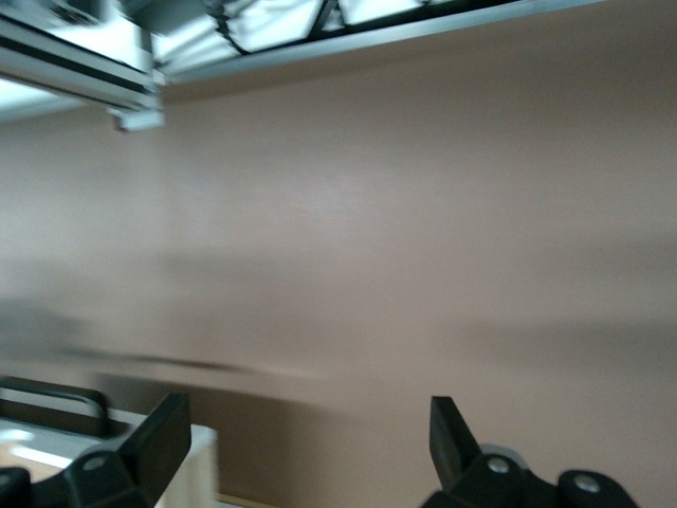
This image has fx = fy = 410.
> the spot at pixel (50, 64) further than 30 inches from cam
no
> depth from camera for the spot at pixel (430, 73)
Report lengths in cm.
36.6 centimetres
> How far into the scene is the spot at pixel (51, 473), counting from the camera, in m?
0.404 metres
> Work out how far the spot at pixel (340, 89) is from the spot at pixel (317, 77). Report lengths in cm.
2.7 centimetres
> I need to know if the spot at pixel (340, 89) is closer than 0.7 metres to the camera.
yes
